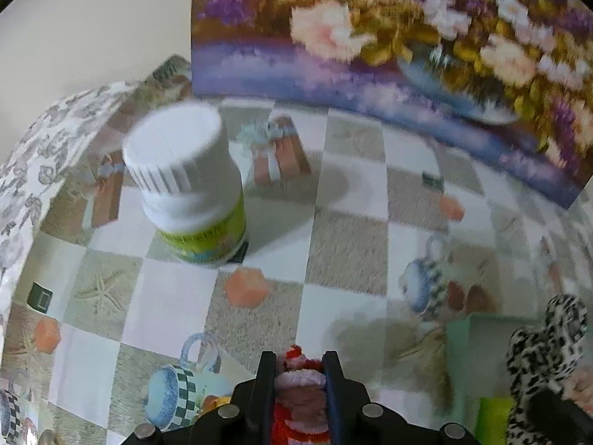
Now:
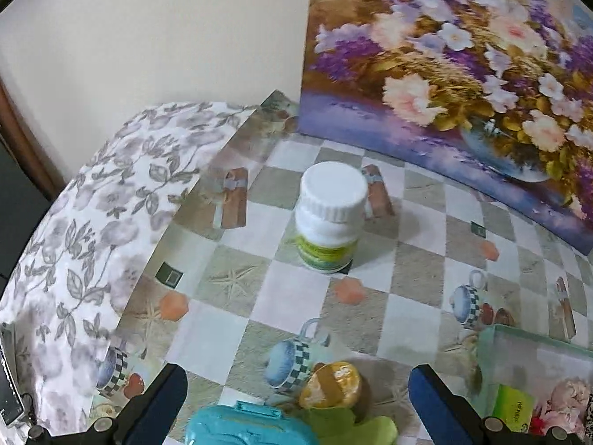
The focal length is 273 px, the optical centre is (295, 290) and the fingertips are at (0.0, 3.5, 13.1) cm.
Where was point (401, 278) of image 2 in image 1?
[322, 259]
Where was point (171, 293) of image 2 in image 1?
[44, 319]
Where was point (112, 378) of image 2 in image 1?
[10, 424]
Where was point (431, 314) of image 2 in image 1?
[371, 306]
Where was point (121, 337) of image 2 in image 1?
[7, 378]
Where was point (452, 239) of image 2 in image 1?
[397, 196]
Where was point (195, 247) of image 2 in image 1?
[63, 258]
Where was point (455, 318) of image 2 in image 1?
[409, 308]
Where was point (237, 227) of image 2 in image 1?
[109, 223]
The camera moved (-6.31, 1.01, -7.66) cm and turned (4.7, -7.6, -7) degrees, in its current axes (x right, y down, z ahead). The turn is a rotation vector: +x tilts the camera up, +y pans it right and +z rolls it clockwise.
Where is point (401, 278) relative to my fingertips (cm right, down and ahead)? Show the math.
Match in image 1: (322, 259)
Lens distortion: too large to triangulate
Depth ≈ 26.9 cm
Right of the camera ≈ 11.0 cm
Down from the camera ≈ -1.2 cm
From the fingertips = (right, down, depth) - fingertips = (11.0, -1.2, 26.9) - (0.0, 3.5, 13.1) = (11.0, -4.7, 13.8) cm
Between the fingers? no
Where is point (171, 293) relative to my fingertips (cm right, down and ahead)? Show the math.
Match in image 1: (44, 319)
Lens distortion: too large to triangulate
Depth ≈ 25.2 cm
Right of the camera ≈ -12.4 cm
Down from the camera ≈ 0.3 cm
From the fingertips = (right, down, depth) - fingertips = (-12.4, 0.3, 25.2) - (0.0, 3.5, 13.1) = (-12.4, -3.2, 12.1) cm
Between the fingers? no
